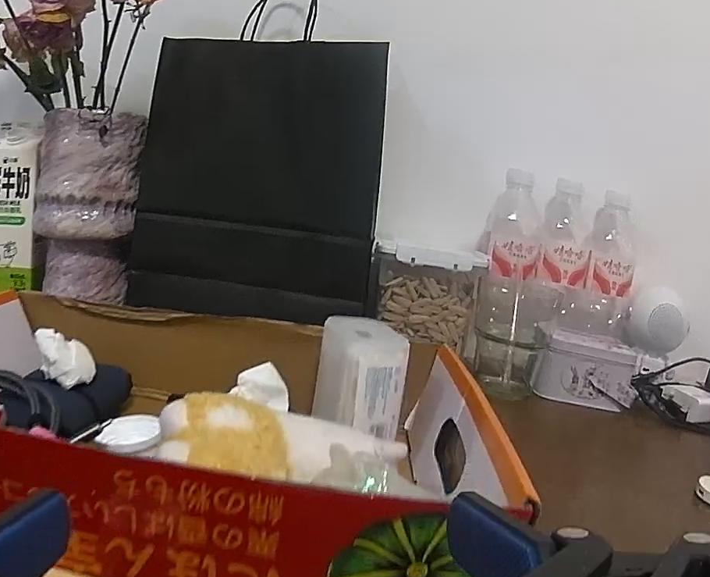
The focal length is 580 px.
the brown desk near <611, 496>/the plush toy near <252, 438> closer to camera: the plush toy
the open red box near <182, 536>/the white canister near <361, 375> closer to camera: the open red box
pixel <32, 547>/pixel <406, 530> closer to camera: pixel <32, 547>
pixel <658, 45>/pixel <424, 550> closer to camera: pixel <424, 550>
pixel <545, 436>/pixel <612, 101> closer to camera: pixel <545, 436>
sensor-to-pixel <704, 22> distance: 63 cm
